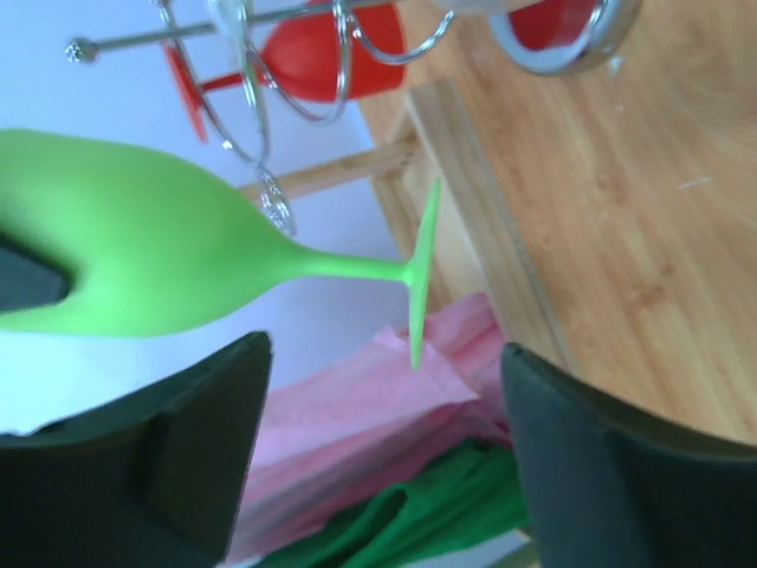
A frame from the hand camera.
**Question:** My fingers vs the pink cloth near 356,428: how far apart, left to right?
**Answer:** It comes to 2.3cm to the left.

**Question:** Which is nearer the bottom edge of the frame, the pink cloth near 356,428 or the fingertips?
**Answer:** The pink cloth near 356,428 is closer to the bottom edge than the fingertips.

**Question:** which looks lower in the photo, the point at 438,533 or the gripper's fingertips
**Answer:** The point at 438,533 is lower in the photo.

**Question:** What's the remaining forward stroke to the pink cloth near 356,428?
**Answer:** Roughly 6.1cm.

